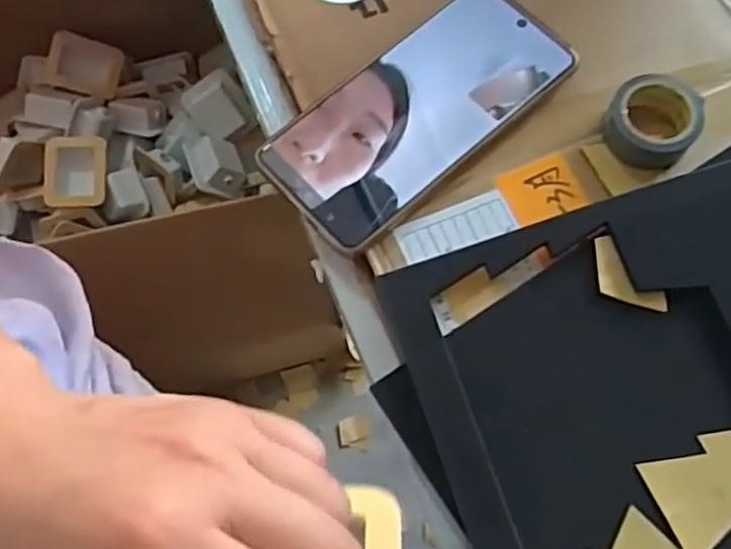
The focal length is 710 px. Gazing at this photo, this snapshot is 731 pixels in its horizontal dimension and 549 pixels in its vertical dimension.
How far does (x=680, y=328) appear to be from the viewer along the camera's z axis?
33.0cm

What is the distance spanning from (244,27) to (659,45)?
235mm

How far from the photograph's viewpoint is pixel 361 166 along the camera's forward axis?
1.170 ft

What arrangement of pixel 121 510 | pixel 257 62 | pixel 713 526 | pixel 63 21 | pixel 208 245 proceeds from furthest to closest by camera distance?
pixel 63 21 → pixel 208 245 → pixel 257 62 → pixel 713 526 → pixel 121 510

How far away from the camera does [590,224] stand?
1.123ft

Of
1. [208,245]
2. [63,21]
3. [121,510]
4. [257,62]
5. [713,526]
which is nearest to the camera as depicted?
[121,510]

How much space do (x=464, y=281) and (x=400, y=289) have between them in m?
0.032

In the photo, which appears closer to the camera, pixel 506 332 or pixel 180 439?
pixel 180 439

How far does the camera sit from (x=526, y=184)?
0.364 meters

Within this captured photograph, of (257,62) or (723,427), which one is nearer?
(723,427)

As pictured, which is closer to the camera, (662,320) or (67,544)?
(67,544)

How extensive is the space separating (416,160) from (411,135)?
0.051 feet

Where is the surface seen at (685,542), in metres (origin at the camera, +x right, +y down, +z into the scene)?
(0.134, 0.112, 0.298)

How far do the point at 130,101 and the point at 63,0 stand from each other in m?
0.130

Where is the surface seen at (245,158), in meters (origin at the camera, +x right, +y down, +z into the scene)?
(-0.142, -0.138, 0.846)

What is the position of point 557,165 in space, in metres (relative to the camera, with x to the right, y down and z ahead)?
(0.100, -0.057, 0.369)

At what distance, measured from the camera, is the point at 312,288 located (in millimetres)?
600

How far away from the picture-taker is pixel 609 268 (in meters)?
0.336

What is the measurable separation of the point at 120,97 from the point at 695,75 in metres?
0.674

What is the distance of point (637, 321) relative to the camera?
33.1 centimetres

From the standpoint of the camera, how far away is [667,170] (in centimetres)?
36.5

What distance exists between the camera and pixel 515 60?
375mm

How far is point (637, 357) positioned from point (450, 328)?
0.086m
